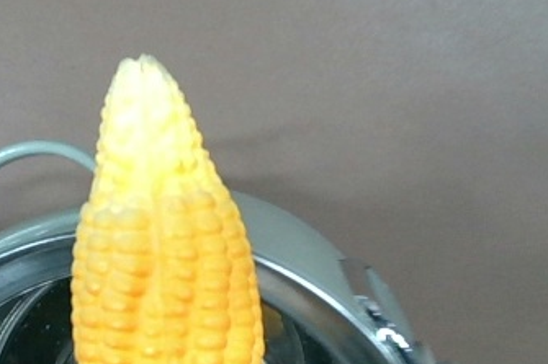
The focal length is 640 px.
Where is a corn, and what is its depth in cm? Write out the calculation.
Pixel: (169, 341)
Opposite edges: (72, 312), (259, 312)
Size in pixels = 259 - 72 = 187 px
True size ≈ 3.9 cm
Distance = focal length × true size / size in pixels = 640 × 3.9 / 187 = 13.3 cm
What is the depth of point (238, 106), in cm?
35.0
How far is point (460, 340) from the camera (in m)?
0.357
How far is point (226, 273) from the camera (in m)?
0.130
